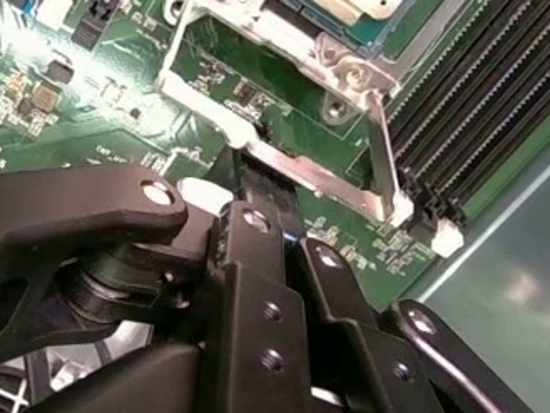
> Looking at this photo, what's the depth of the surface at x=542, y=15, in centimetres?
about 19.5 cm
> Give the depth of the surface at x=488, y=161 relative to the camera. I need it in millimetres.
about 215 mm
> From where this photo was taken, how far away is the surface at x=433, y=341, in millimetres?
about 120 mm
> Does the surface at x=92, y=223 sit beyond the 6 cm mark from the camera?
yes
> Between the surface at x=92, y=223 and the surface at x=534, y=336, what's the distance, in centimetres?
about 13.6 cm
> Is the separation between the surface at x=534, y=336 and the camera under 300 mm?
yes
